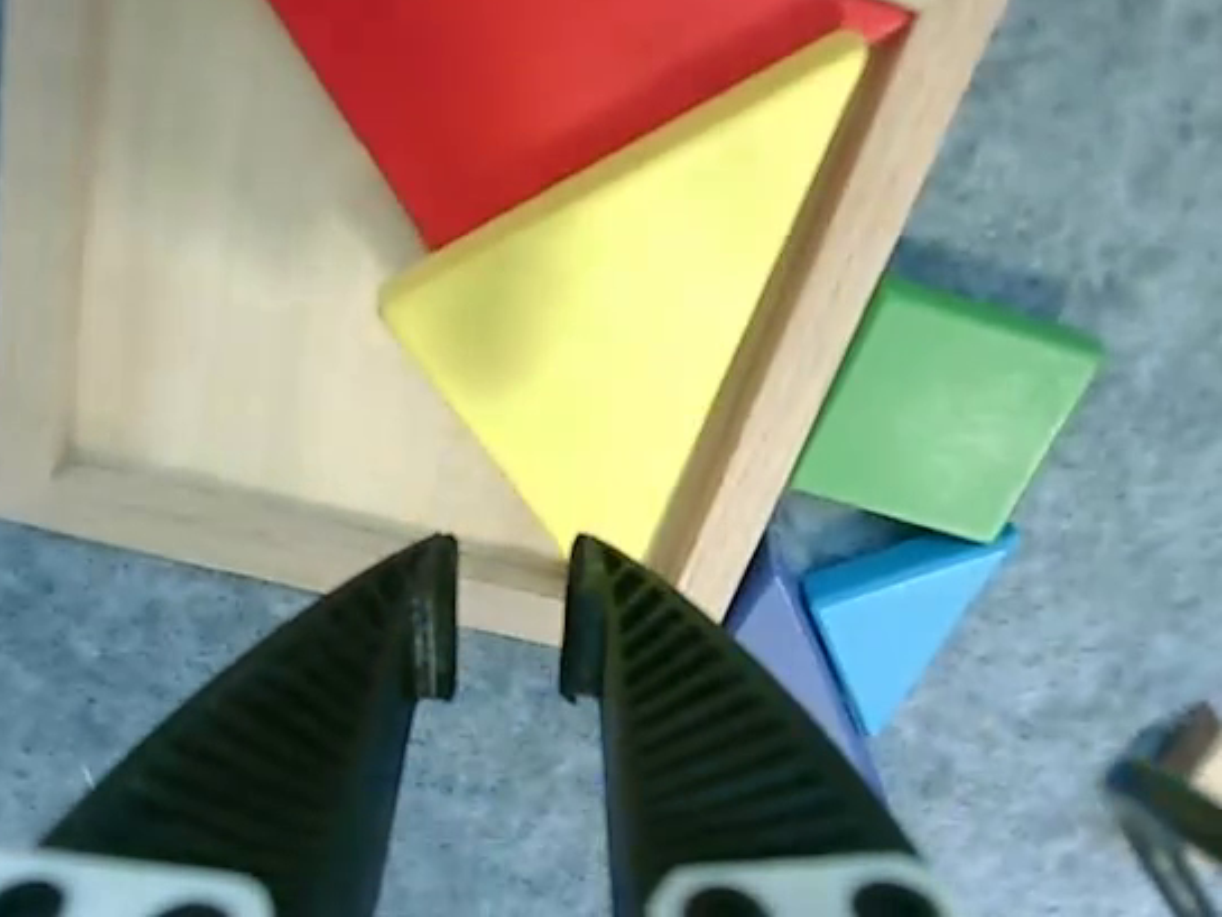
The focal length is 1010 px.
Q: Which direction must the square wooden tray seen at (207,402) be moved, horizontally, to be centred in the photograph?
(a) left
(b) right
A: (b)
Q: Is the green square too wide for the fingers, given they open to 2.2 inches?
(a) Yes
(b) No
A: (b)
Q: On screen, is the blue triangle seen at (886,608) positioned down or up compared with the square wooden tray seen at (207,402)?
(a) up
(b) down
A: (b)
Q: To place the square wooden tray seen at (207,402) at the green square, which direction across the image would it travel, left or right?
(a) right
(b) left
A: (a)
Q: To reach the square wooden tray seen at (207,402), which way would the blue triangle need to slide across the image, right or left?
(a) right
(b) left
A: (b)
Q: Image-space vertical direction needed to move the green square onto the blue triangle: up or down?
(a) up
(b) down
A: (b)
